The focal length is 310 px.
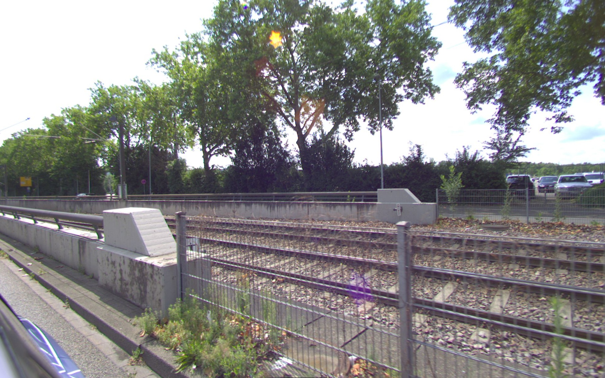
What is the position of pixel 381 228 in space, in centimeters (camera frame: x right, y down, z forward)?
(293, 137, 1106)

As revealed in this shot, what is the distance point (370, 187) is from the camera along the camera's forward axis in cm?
2253

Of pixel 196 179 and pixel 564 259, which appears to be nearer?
pixel 564 259

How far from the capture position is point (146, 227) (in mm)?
15474

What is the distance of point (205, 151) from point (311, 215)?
2486 centimetres

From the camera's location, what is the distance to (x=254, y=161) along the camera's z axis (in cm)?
3030

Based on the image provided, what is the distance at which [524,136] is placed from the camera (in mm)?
16924

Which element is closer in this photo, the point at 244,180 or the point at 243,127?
the point at 244,180

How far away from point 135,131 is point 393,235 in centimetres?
4350

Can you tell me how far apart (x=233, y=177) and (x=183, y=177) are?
9639 millimetres

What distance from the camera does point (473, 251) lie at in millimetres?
7312

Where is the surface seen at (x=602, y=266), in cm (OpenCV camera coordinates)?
(499, 125, 515)

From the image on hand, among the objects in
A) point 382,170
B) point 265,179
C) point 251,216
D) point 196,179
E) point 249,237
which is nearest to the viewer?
point 249,237

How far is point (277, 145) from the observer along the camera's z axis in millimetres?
31848

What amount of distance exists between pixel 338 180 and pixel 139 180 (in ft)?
112

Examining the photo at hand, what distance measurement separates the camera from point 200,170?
38.5m

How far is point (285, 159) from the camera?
3099 cm

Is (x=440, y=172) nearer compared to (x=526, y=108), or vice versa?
(x=526, y=108)

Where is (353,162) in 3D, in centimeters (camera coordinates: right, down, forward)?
(458, -208, 2592)

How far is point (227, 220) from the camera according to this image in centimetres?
1710

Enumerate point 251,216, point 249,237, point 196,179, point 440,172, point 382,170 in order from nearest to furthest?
point 249,237 < point 251,216 < point 440,172 < point 382,170 < point 196,179

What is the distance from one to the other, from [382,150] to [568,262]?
16.2 meters

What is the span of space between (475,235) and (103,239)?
13.1 m
